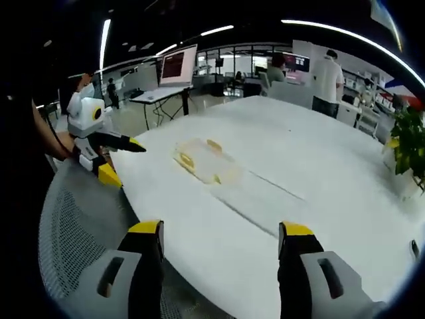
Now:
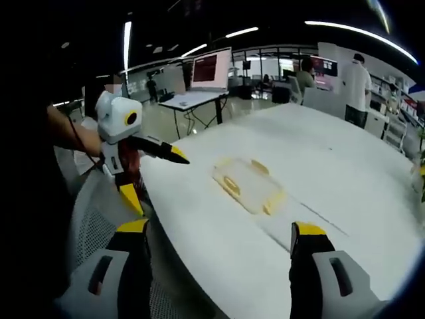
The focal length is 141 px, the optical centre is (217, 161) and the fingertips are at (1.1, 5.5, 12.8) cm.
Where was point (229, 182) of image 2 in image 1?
[184, 157]
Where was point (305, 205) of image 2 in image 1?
[262, 177]
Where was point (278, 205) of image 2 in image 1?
[230, 176]
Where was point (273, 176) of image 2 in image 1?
[227, 153]
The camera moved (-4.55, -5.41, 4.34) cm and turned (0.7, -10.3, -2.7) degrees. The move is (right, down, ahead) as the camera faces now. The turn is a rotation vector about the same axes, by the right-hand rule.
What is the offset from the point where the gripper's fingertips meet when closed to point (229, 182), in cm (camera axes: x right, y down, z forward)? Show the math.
Match in image 1: (184, 157)
Lens distortion: small
Corrected for the turn = (184, 157) rotated by (-0.7, 10.3, 2.7) degrees = (210, 158)
Parallax in y = 158 - 182 = -24 px
Pixels from centre = 158 - 161 = -3 px
Depth = (focal length * move down - pixels from centre * move ahead) / parallax = (141 * (-5.41) - (-3) * 4.34) / (-24) = (-762.81 - (-13.02)) / (-24) = -749.79 / (-24) = 31.2 cm
Right of the camera = (x - centre x) * depth / focal length = (229 - 217) * 31.2 / 141 = 2.7 cm
Down from the camera = (y - centre y) * depth / focal length = (182 - 161) * 31.2 / 141 = 4.6 cm
From the fingertips = (right, down, depth) - fingertips = (2.7, 4.6, 31.2) - (1.1, 5.5, 12.8) = (1.6, -0.9, 18.4) cm
Would the fingertips close on that exact spot? no
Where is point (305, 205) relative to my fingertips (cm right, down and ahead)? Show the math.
Match in image 1: (262, 177)
Lens distortion: too large to triangulate
Depth ~ 25.9 cm
Right of the camera ~ 19.7 cm
Down from the camera ~ 9.7 cm
From the fingertips = (right, down, depth) - fingertips = (19.7, 9.7, 25.9) - (1.1, 5.5, 12.8) = (18.6, 4.2, 13.1) cm
Would the fingertips close on that exact spot? no
